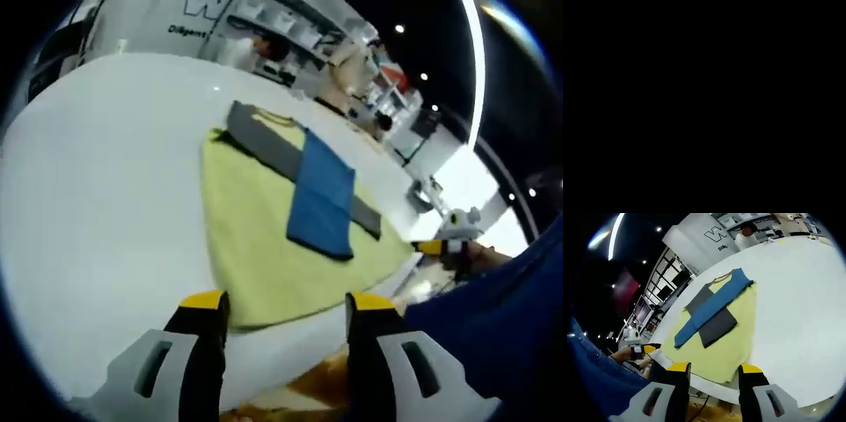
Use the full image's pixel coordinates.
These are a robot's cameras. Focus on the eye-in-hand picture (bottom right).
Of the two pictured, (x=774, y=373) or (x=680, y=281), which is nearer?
(x=774, y=373)

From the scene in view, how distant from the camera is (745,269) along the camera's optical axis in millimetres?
347

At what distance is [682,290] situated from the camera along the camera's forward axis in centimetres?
247.1

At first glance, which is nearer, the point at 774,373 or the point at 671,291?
the point at 774,373

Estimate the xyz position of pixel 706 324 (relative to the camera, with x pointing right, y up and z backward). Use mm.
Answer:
(-14, -6, -253)

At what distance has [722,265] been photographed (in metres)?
0.692

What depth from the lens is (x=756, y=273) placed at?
272 mm

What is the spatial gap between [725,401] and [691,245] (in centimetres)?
301.2

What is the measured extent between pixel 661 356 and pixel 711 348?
0.284 metres

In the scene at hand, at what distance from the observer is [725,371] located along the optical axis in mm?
134

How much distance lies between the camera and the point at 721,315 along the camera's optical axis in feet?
0.774

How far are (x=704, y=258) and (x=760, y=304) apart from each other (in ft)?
8.960

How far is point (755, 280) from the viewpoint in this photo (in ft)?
0.806

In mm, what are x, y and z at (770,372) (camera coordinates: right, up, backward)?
(77, -68, -91)

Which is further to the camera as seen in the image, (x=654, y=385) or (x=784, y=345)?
(x=784, y=345)

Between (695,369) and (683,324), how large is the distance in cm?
22.2

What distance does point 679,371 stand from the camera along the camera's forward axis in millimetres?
77

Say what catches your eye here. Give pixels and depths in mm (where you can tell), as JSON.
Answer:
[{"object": "yellow-green T-shirt", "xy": [734, 339], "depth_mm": 164}, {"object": "white table", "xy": [802, 313]}, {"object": "blue sleeve", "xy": [713, 309], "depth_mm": 272}]
